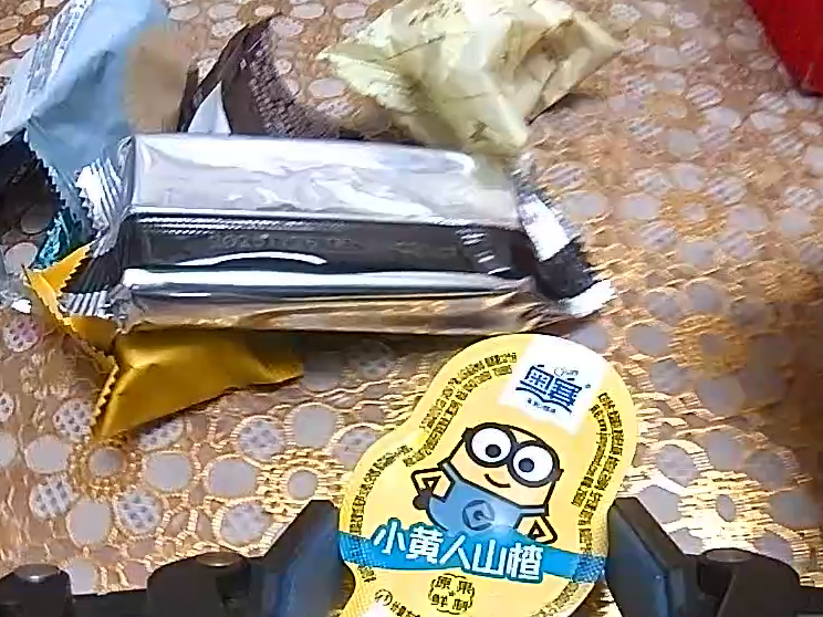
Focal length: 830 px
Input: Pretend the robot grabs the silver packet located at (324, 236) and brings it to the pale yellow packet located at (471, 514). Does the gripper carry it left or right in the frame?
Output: right
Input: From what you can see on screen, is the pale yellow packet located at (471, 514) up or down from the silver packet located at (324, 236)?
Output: down
